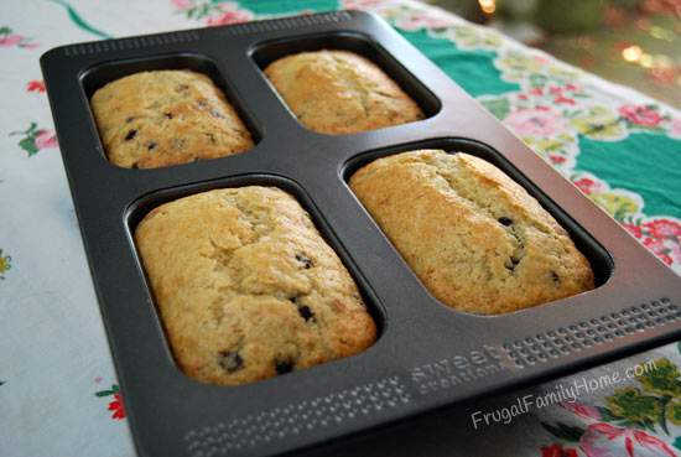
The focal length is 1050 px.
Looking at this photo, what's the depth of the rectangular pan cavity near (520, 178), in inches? 22 inches
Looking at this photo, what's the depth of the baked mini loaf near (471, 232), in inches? 20 inches
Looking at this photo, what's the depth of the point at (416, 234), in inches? 20 inches
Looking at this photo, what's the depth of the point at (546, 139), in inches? 27 inches
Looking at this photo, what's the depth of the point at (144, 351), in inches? 17 inches
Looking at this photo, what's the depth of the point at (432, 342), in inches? 18 inches
